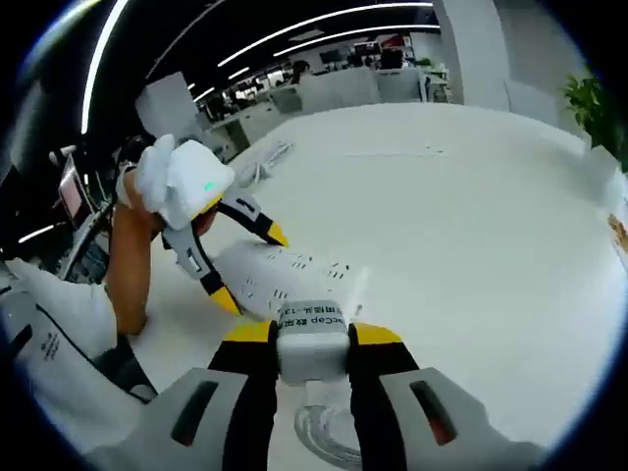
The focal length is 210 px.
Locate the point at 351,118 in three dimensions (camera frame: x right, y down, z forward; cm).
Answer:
(14.6, -44.8, 69.7)

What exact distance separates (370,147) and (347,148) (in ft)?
0.20

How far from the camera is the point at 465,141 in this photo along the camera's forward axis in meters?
0.37

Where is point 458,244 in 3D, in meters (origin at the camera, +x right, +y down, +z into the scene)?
(0.174, 0.012, 0.205)

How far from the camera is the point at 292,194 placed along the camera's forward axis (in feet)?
1.29

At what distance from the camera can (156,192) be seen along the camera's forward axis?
0.405 ft

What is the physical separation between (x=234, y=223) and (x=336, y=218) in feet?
0.68

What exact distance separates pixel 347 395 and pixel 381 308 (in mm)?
92

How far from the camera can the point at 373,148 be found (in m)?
0.45

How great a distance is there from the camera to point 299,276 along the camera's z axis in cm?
21.8

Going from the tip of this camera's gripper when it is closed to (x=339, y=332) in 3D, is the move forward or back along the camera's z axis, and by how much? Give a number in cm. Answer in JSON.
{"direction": "back", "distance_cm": 3.9}

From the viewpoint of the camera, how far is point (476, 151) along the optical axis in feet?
1.08

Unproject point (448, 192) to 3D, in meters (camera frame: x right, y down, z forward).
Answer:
(0.211, -0.066, 0.270)

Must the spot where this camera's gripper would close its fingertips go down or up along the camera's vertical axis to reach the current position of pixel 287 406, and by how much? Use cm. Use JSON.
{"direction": "down", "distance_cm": 10.4}

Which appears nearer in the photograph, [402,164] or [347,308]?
[347,308]

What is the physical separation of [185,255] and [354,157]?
0.39 m

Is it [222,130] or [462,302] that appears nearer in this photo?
[462,302]

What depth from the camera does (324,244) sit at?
10.84 inches

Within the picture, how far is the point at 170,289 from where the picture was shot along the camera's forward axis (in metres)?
0.31

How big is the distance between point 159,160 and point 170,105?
4.56 meters

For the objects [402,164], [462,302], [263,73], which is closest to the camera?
[462,302]

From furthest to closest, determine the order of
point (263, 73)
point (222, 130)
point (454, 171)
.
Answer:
1. point (263, 73)
2. point (222, 130)
3. point (454, 171)

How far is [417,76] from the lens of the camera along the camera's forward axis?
45.18 inches

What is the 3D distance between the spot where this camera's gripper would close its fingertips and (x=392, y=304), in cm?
9.1

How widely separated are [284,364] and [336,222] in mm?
236

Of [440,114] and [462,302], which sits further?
[440,114]

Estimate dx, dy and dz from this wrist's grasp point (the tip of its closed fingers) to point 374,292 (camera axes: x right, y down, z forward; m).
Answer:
(0.052, 0.005, 0.077)
